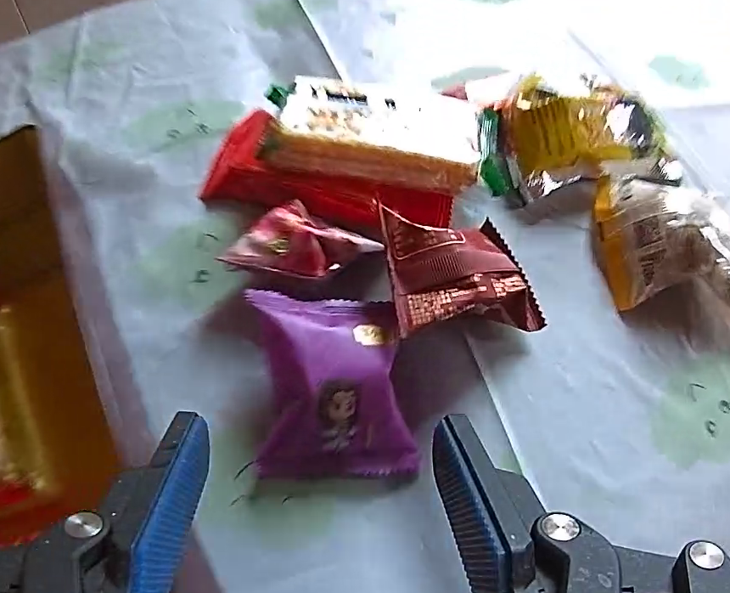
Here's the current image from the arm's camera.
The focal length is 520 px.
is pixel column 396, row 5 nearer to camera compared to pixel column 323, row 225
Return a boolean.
false
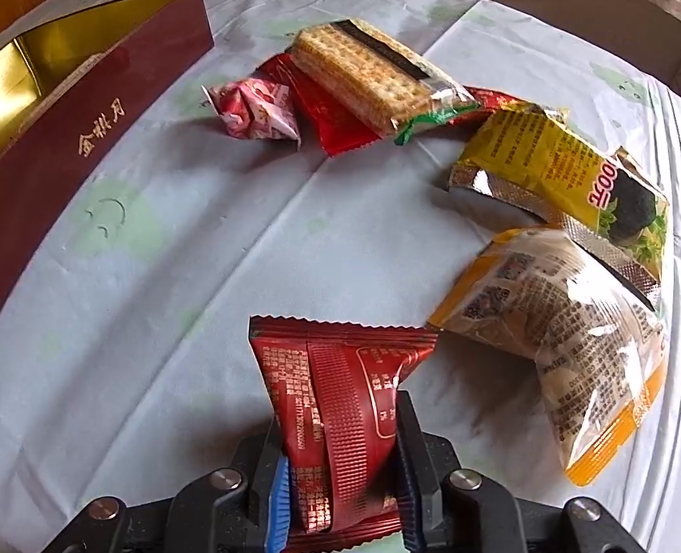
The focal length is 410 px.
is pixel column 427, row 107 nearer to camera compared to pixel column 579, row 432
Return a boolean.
false
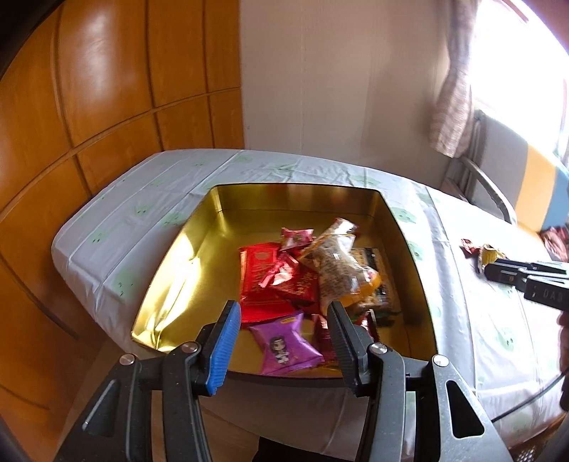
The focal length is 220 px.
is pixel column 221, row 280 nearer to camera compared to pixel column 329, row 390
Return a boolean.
false
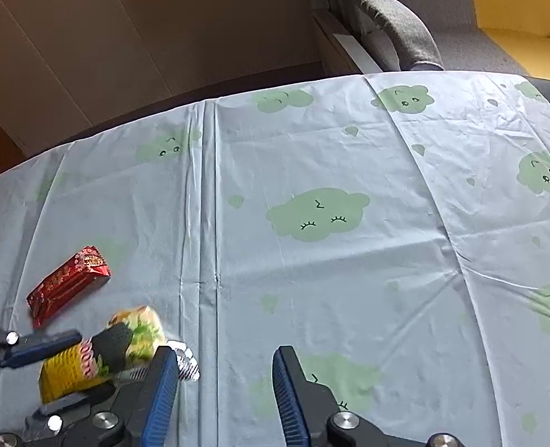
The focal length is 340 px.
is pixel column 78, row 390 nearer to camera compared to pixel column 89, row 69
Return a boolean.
true
